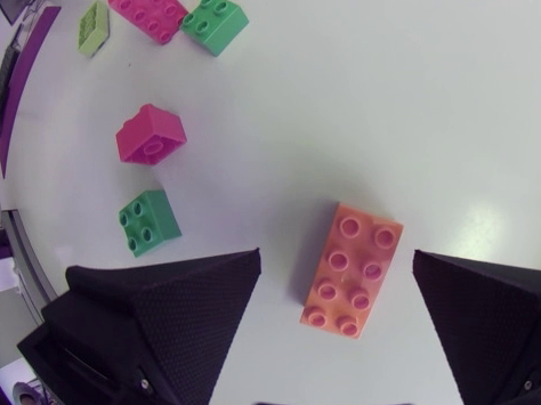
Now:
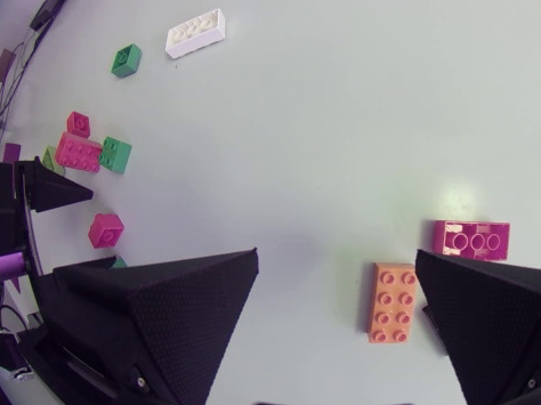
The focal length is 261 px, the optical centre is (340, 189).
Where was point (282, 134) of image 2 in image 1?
[506, 112]
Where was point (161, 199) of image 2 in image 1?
[285, 118]
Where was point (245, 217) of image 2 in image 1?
[434, 201]
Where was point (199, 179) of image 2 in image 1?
[374, 115]
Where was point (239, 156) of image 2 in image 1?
[448, 111]
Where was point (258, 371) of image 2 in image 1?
[341, 398]
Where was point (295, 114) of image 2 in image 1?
[521, 96]
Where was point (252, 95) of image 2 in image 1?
[476, 43]
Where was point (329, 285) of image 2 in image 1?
hidden
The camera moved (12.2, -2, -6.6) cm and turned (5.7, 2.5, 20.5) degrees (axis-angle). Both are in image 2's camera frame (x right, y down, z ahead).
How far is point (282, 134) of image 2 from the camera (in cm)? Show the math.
In image 1: (506, 112)
Lens distortion: too large to triangulate
Depth ~ 20.6 cm
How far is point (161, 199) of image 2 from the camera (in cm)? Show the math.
In image 1: (285, 118)
Lens distortion: too large to triangulate
Depth ~ 20.1 cm
